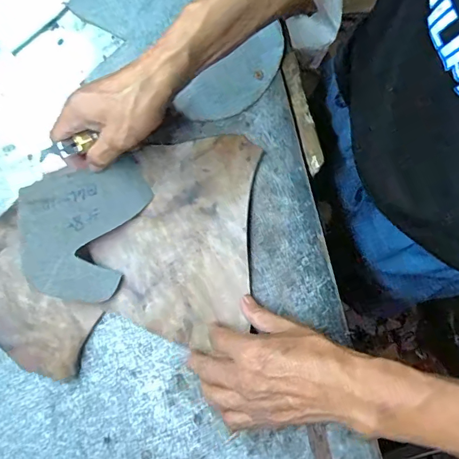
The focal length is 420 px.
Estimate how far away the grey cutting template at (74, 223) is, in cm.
40.3
